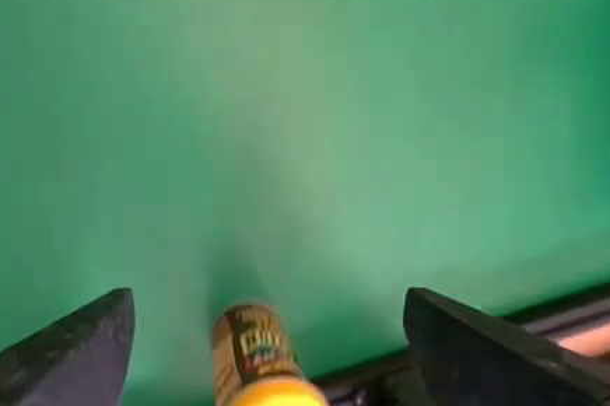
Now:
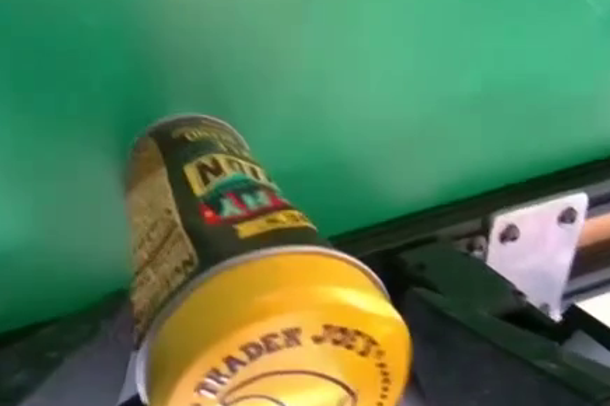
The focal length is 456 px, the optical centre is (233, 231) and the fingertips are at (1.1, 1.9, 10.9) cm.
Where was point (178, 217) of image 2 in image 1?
[235, 364]
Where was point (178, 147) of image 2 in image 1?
[237, 324]
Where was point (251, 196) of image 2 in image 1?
[267, 353]
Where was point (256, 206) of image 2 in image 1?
[267, 359]
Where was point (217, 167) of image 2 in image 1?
[254, 337]
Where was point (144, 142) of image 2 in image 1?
[221, 318]
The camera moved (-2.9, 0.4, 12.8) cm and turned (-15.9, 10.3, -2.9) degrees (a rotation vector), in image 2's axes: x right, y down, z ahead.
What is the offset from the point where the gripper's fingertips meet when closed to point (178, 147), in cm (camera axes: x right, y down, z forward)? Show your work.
Match in image 1: (237, 324)
Lens distortion: small
Corrected for the turn = (237, 324) rotated by (15.9, -10.3, 2.9) degrees = (153, 194)
Disparity in y = 194 − 147 = 47 px
Pixels from centre = 194 − 231 = -37 px
Depth = (focal length × move down − pixels from centre × move ahead) / disparity = (456 × 0.4 − (-37) × 12.8) / 47 = (182.4 − (-473.6)) / 47 = 656 / 47 = 14.0 cm
Right of the camera = (x − centre x) × depth / focal length = (178 − 233) × 14.0 / 456 = -1.7 cm
Down from the camera = (y − centre y) × depth / focal length = (147 − 231) × 14.0 / 456 = -2.6 cm
From the fingertips = (right, down, depth) − fingertips = (-1.7, -2.6, 14.0) − (1.1, 1.9, 10.9) = (-2.8, -4.5, 3.1) cm
Between the fingers? no
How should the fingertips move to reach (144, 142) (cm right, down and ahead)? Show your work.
Match in image 1: (221, 318)
Lens distortion: small
Corrected for the turn = (221, 318) rotated by (15.9, -10.3, 2.9) degrees = (137, 188)
Disparity in y = 188 − 142 = 46 px
Pixels from centre = 188 − 231 = -43 px
Depth = (focal length × move down − pixels from centre × move ahead) / disparity = (456 × 0.4 − (-43) × 12.8) / 46 = (182.4 − (-550.4)) / 46 = 732.8 / 46 = 15.9 cm
Right of the camera = (x − centre x) × depth / focal length = (144 − 233) × 15.9 / 456 = -3.1 cm
Down from the camera = (y − centre y) × depth / focal length = (142 − 231) × 15.9 / 456 = -3.1 cm
From the fingertips = (right, down, depth) − fingertips = (-3.1, -3.1, 15.9) − (1.1, 1.9, 10.9) = (-4.2, -5.0, 5.0) cm
Between the fingers? no
